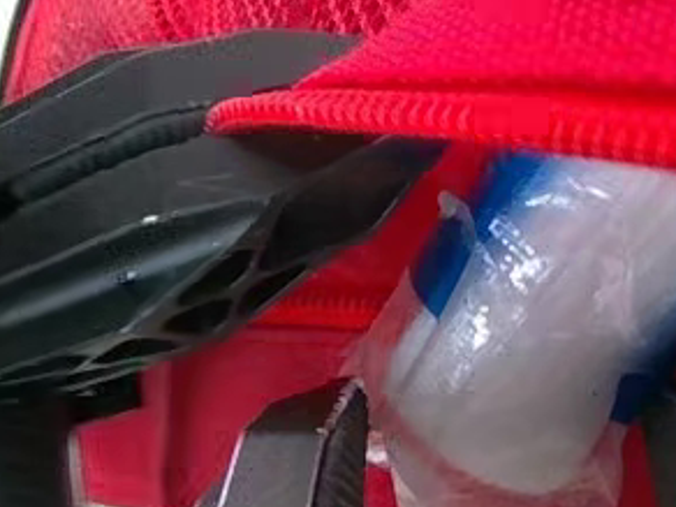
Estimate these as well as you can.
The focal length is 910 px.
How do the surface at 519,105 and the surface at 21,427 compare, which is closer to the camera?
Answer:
surface at 519,105
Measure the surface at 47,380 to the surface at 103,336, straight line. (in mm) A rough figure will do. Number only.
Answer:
20
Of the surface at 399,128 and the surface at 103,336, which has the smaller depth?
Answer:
surface at 399,128
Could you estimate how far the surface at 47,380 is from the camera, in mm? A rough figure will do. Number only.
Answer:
113
